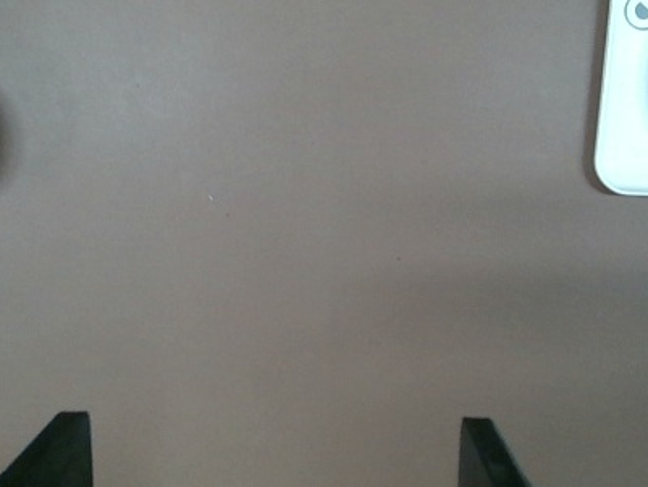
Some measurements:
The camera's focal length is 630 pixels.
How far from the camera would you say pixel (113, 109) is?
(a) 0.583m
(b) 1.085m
a
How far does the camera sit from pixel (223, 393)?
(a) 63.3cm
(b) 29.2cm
a
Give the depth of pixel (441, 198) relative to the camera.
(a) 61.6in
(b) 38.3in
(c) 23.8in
c
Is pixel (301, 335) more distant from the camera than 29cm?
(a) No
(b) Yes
b
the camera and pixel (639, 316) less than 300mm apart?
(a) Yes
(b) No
b
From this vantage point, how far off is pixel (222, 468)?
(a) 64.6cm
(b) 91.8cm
a
